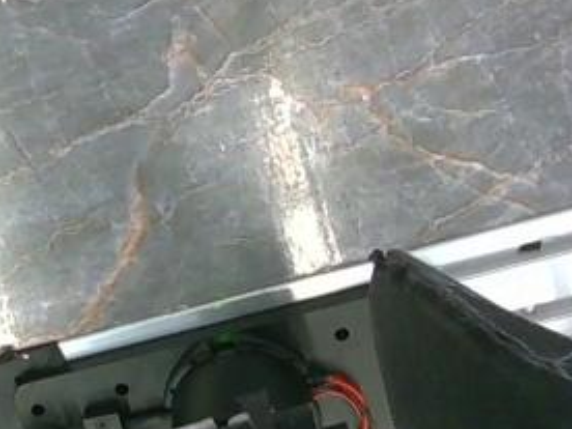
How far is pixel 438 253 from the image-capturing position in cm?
36.6

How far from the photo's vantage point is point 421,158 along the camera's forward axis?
1.151 feet

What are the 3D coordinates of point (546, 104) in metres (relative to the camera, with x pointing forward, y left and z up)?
(0.350, -0.104, 0.045)

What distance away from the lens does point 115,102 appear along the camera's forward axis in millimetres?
326

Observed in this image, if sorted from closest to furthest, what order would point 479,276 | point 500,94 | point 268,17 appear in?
point 268,17 → point 500,94 → point 479,276

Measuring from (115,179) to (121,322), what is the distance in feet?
0.22

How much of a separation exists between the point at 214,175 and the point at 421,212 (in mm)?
90

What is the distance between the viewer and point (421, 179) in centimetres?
35.4

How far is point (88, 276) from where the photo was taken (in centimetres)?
35.0

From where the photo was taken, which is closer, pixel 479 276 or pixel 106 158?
pixel 106 158

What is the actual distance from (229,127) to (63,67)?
0.07 metres

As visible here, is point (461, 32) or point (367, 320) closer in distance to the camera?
point (461, 32)

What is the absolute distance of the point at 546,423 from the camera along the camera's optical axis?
8.8cm

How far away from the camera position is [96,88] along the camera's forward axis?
323 mm

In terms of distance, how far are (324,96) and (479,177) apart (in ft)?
0.25

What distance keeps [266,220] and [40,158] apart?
100 mm

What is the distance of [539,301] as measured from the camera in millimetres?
380

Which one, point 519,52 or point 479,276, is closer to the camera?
point 519,52

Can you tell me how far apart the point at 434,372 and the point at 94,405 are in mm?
272

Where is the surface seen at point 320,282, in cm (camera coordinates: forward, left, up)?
(36.4, -1.4, -3.0)

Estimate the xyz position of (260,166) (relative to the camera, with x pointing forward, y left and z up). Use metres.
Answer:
(0.343, 0.012, 0.020)

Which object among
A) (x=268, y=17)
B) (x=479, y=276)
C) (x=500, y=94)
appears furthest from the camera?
(x=479, y=276)

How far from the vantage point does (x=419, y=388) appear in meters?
0.13
